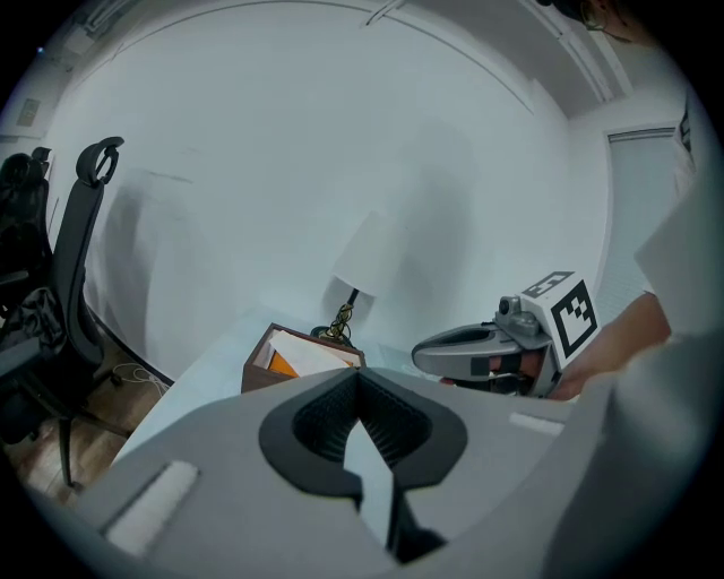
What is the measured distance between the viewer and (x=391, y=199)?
482 millimetres

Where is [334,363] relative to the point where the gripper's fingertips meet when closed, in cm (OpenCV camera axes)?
(-5.2, 6.8, 15.0)

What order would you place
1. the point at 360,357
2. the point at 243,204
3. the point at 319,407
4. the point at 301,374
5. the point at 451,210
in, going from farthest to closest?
the point at 451,210
the point at 243,204
the point at 360,357
the point at 301,374
the point at 319,407

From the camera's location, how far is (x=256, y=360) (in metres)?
0.215

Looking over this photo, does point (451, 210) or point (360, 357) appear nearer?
point (360, 357)

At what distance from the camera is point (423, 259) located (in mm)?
543

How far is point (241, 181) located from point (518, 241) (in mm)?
1057

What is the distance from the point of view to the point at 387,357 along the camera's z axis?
54.3cm

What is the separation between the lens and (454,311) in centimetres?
61.0

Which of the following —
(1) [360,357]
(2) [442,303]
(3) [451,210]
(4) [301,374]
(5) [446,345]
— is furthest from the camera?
(2) [442,303]

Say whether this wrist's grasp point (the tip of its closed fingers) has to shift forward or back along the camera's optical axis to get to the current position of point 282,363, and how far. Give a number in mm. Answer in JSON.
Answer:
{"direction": "forward", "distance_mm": 133}

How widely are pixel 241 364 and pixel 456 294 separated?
68.3cm

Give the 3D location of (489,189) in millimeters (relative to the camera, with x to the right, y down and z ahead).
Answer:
(474, -369, 494)

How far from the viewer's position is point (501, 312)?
17.1 centimetres

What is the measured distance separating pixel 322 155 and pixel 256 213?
0.264 meters

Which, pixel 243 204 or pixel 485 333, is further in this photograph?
pixel 243 204

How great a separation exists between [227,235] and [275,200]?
0.192 metres

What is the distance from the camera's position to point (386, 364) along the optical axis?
501 mm

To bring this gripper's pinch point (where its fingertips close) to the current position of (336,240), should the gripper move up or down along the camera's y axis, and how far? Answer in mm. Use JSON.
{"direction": "up", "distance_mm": 198}

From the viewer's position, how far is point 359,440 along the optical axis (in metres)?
0.240

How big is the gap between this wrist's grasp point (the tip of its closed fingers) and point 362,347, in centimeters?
45.7

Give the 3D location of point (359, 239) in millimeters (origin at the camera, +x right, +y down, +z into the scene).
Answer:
(-6, -110, 373)

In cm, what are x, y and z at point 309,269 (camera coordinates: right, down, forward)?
(-16.0, -5.8, 51.0)

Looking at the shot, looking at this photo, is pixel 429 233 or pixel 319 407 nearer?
pixel 319 407

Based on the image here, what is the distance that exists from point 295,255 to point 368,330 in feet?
1.143

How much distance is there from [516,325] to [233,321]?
72.6 centimetres

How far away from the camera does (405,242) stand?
0.390 meters
